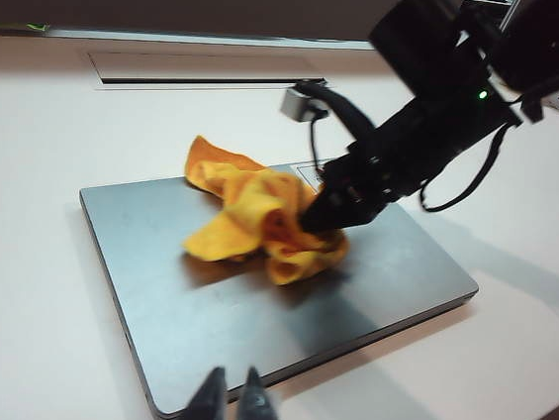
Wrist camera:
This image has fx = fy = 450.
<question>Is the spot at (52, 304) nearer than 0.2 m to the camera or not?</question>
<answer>No.</answer>
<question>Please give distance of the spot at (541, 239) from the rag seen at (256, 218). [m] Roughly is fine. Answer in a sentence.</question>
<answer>As the crow flies, the spot at (541, 239) to the rag seen at (256, 218) is 0.40 m.</answer>
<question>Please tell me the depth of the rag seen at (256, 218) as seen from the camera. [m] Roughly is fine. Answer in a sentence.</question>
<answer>The rag seen at (256, 218) has a depth from the camera of 0.38 m.</answer>
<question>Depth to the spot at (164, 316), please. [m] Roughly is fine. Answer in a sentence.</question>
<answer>The range from the camera to the spot at (164, 316) is 0.33 m.</answer>
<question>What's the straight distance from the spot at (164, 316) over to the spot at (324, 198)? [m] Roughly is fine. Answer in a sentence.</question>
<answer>The distance separating the spot at (164, 316) and the spot at (324, 198) is roughly 0.16 m.</answer>
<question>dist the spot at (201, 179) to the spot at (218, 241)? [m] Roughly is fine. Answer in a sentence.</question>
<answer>The distance of the spot at (201, 179) from the spot at (218, 241) is about 0.10 m.</answer>
